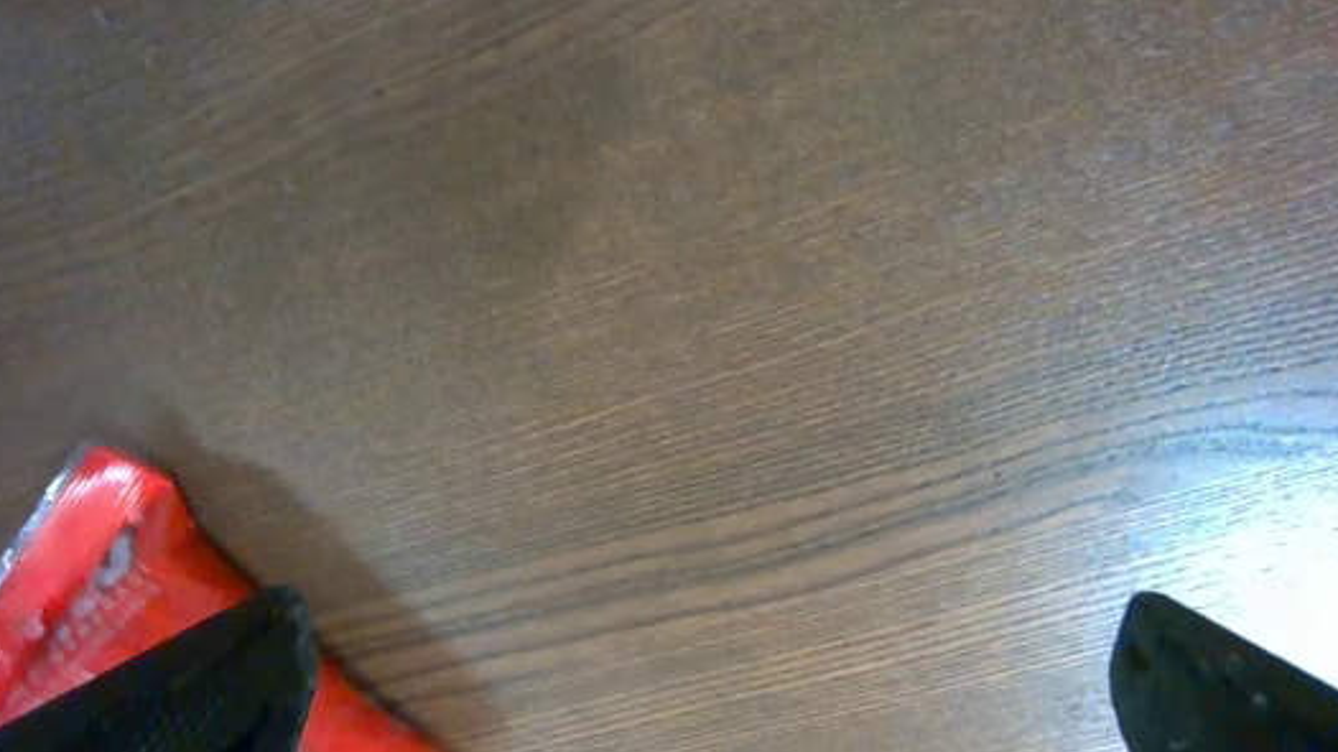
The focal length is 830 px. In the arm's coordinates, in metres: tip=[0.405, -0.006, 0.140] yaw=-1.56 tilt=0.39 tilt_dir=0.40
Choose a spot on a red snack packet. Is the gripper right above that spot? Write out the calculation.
Red snack packet: pixel (113, 574)
Where the gripper would land: (791, 418)
Offset right in the image ≈ -0.212 m
Offset up in the image ≈ -0.053 m
Image right, in the arm's axes = (cos(yaw), sin(yaw)) = (cos(-1.56), sin(-1.56)) = (0.011, -1.000)
Image up, in the arm's axes = (-sin(yaw), cos(yaw)) = (1.000, 0.011)
Move = offset right × image right + offset up × image up = -0.212 × (0.011, -1.000) + (-0.053) × (1.000, 0.011) = (-0.055, 0.211) m
Target = tip + move = (0.405, -0.006) + (-0.055, 0.211) = (0.350, 0.205) m
Distance to move = √((-0.055)² + 0.211²) = 0.218 m
Lined up (within 0.02 m)? 0.218 ≥ 0.02, so no
